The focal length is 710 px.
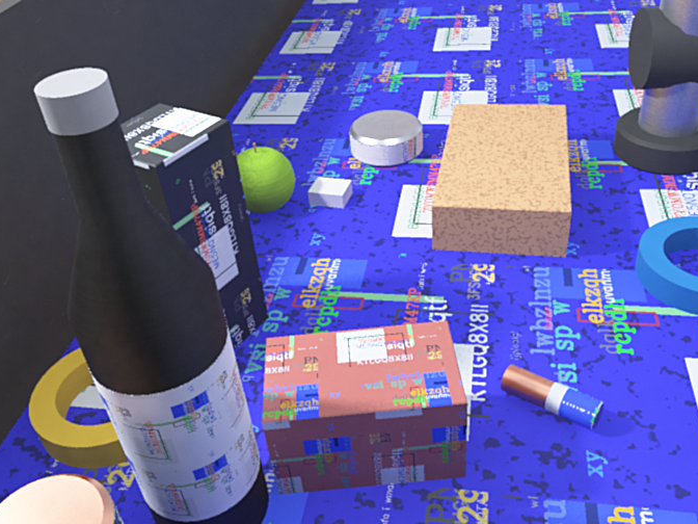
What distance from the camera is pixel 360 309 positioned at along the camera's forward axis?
0.627 meters

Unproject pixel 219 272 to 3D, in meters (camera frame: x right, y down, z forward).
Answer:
(-0.101, 0.008, 0.553)

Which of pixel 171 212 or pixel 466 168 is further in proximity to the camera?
pixel 466 168

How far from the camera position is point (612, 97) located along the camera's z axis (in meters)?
0.915

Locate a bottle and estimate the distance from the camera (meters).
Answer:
[151, 324], 0.338 meters

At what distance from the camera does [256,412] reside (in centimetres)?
54.2

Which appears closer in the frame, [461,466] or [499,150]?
[461,466]

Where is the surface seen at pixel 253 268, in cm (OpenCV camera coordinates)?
(-7.9, 0.6, 58.9)

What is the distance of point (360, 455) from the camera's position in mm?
461

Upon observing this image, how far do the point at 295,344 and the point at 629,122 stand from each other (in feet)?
1.643

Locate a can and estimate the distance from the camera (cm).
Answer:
(386, 138), 80.3 cm

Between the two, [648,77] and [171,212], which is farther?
[648,77]

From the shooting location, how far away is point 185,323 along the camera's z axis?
1.136ft

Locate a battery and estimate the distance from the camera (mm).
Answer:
[553, 396], 506 mm

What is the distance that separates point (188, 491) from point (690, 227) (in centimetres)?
48.9

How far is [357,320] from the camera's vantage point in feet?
2.019

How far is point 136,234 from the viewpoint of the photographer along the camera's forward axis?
330mm

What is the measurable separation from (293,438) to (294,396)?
26 millimetres

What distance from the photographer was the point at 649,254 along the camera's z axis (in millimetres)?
616

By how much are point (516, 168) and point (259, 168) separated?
25.6 cm
